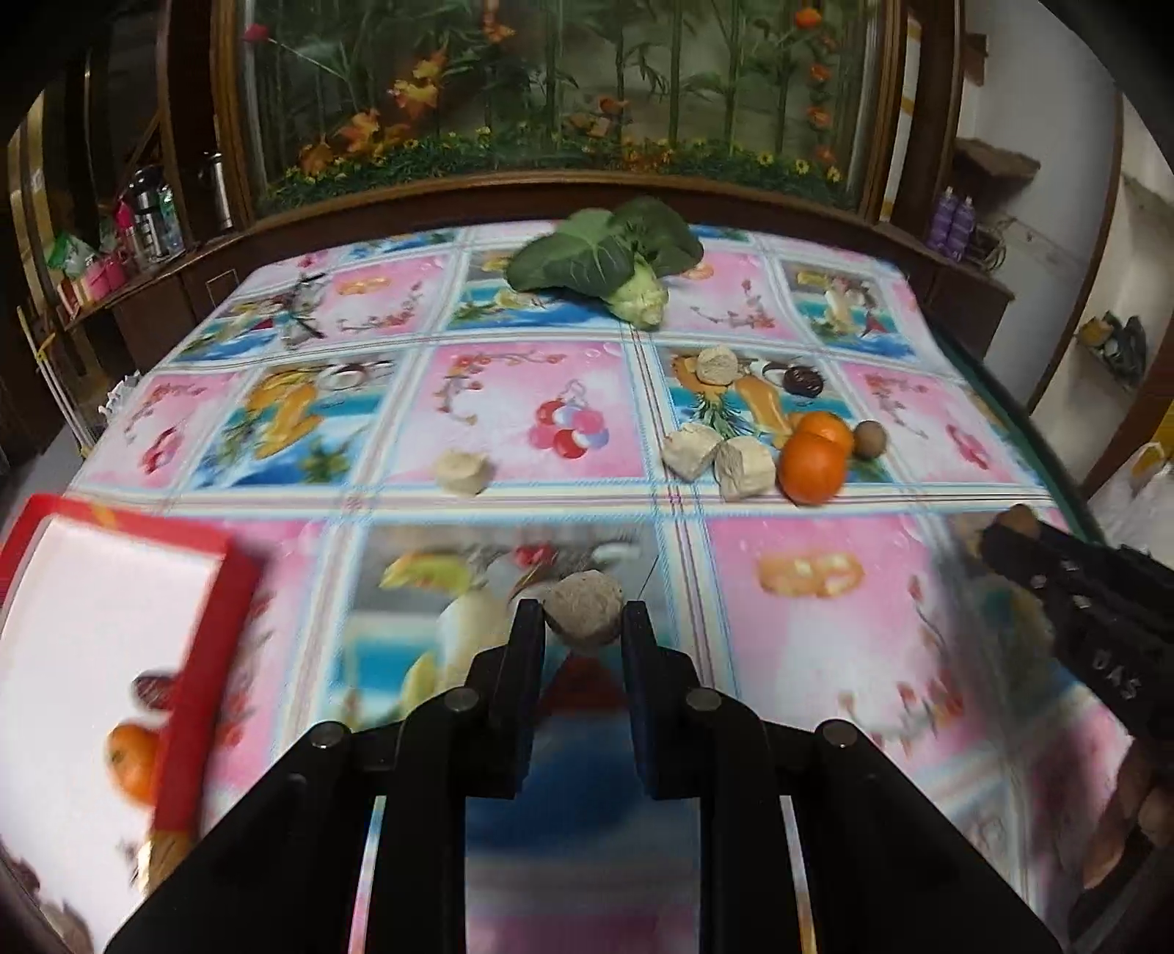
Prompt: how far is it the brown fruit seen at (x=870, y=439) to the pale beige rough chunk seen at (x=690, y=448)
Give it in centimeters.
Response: ~10.9 cm

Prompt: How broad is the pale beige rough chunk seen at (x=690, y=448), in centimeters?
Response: ~2.1 cm

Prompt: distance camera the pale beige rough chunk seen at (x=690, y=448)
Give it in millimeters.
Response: ~179 mm

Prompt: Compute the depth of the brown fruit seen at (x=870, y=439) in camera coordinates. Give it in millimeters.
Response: ~200 mm

